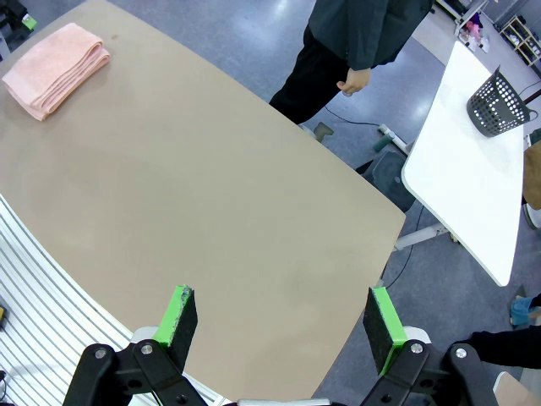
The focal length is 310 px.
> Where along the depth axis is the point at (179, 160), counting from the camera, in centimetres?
~63.0 cm
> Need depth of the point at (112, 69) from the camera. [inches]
~25.6 in
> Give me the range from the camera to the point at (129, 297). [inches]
~20.4 in
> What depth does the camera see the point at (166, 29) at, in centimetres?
~181.4 cm
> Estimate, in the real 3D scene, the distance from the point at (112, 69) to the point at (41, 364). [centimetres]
~70.3 cm
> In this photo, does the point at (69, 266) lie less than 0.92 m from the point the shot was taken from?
Yes
